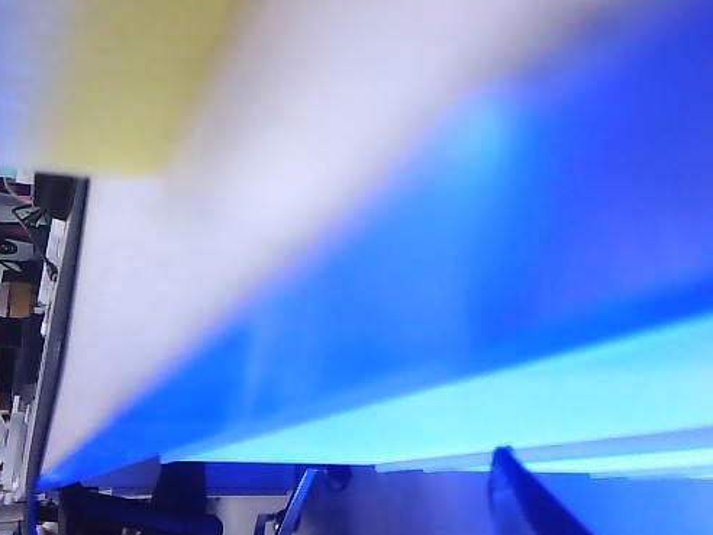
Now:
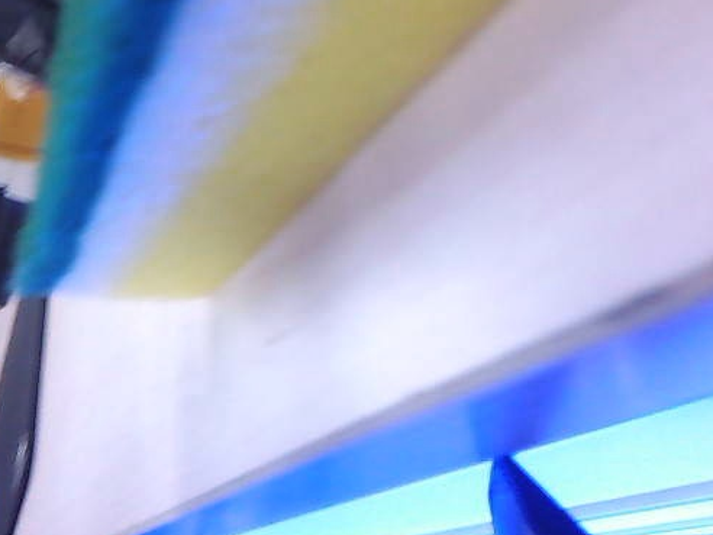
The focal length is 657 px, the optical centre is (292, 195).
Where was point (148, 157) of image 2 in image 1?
out of view
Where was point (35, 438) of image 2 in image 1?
[69, 336]
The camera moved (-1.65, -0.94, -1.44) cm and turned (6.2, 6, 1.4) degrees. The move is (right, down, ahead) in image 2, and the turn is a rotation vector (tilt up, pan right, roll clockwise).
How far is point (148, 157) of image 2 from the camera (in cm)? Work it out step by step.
Same point in image 1: out of view, so can't triangulate
Depth: about 7.0 cm
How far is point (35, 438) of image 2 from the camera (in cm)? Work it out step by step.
Same point in image 1: (69, 336)
Lens distortion: small
With the camera's turn undone = (69, 336) rotated by (-6.2, -6, -1.4) degrees = (-15, 427)
Disparity in x = -15 - 35 = -50 px
Pixels from centre = -15 - 292 = -307 px
Depth = (focal length * move right - pixels from centre * move ahead) / disparity = (657 * (-1.65) - (-307) * (-1.44)) / (-50) = (-1084.05 - 442.08) / (-50) = -1526.13 / (-50) = 30.5 cm
